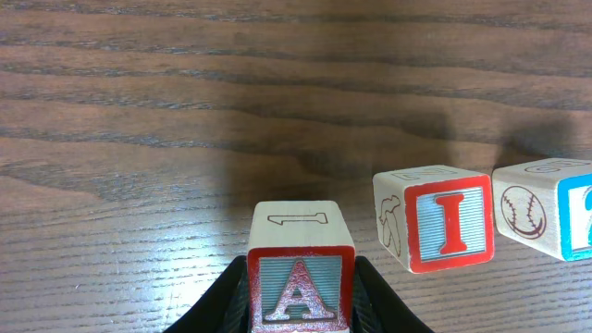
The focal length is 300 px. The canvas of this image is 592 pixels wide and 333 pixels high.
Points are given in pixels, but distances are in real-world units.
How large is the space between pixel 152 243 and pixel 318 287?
7.6cm

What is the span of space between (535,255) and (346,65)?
12.0 cm

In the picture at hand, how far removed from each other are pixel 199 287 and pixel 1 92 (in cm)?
10.4

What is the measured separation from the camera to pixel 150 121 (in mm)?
115

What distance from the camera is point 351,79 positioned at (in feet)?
0.391

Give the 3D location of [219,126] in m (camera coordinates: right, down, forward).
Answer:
(-0.031, -0.016, 0.117)

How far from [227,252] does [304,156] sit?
0.165 ft

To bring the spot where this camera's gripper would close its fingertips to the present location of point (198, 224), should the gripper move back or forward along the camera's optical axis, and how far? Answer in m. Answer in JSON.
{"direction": "forward", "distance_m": 0.025}

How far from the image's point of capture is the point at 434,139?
0.125m

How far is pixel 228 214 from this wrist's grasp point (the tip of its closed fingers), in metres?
0.040

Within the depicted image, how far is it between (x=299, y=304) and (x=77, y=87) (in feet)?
0.364

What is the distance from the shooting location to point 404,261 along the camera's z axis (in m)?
0.098

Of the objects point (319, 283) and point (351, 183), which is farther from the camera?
point (351, 183)

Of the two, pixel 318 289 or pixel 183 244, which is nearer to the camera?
pixel 318 289

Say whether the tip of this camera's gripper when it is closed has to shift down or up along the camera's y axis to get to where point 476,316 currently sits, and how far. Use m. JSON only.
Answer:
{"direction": "down", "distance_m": 0.034}

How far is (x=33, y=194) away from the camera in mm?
114

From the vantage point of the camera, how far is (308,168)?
0.122 metres

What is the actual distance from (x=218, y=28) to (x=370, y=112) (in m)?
0.067

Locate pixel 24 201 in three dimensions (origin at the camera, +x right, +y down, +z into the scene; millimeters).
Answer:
(-105, 13, 114)

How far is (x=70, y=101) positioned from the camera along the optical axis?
0.111 metres

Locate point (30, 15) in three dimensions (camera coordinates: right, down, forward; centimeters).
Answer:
(-9.6, -5.5, 10.7)

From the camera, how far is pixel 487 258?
0.097 meters

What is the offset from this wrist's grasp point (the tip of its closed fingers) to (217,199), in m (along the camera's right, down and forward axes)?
(-0.031, -0.021, 0.025)

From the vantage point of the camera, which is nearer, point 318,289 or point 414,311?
point 318,289

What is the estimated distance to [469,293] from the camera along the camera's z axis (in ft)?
0.439
